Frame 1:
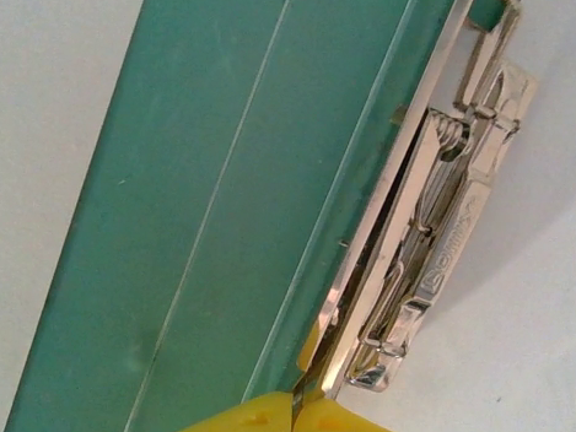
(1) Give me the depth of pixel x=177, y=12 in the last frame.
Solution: 6.6 cm.
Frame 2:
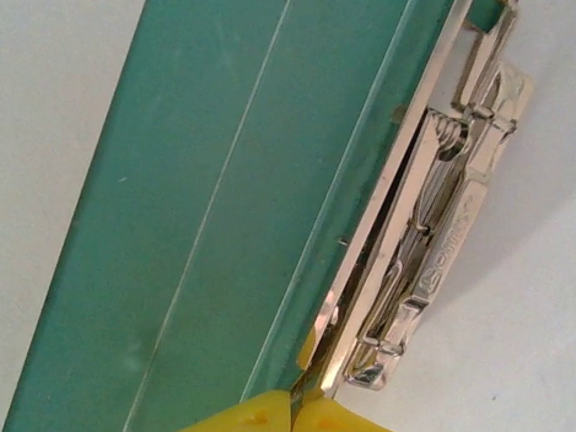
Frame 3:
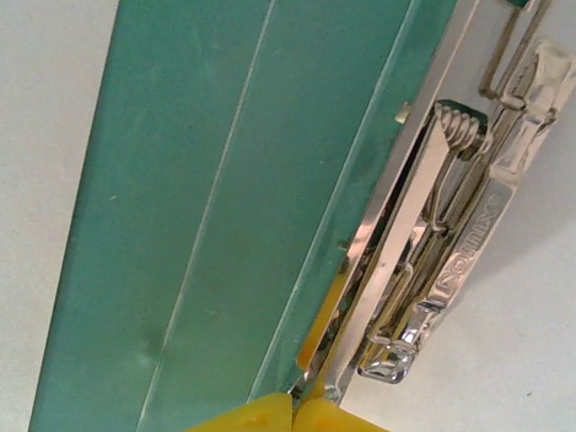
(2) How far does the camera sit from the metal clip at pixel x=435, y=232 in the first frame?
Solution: 9.2 cm.
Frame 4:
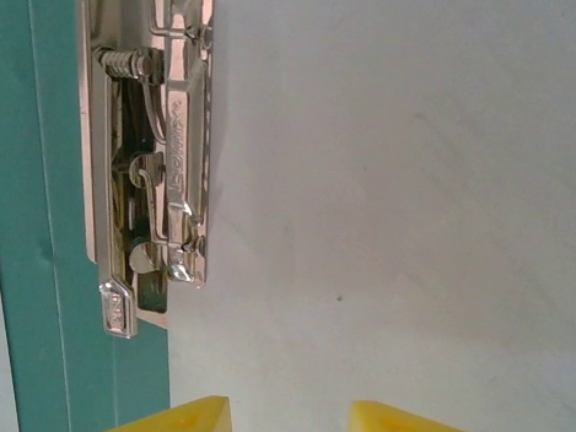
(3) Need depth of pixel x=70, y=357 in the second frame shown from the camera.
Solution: 7.4 cm.
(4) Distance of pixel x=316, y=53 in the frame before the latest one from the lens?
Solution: 6.9 cm.
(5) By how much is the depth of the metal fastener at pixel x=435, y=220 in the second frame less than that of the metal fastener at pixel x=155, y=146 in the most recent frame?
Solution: 2.8 cm.
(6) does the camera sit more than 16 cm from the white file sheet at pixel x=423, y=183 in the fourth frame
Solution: No.
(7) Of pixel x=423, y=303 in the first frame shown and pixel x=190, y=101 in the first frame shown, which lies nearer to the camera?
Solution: Pixel x=190, y=101 in the first frame shown.
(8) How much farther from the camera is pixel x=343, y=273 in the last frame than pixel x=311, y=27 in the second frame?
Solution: 4.2 cm.
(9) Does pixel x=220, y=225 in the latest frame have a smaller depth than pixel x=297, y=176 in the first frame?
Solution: No.
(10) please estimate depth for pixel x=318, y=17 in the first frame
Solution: 7.3 cm.
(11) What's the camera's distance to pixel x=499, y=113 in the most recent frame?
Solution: 9.8 cm.
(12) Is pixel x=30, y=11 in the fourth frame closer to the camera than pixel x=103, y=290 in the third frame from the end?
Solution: No.
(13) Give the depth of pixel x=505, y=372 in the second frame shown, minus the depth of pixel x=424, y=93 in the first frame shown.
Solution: 3.4 cm.
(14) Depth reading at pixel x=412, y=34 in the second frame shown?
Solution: 8.1 cm.
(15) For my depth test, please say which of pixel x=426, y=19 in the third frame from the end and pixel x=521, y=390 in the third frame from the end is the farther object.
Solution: Pixel x=521, y=390 in the third frame from the end.
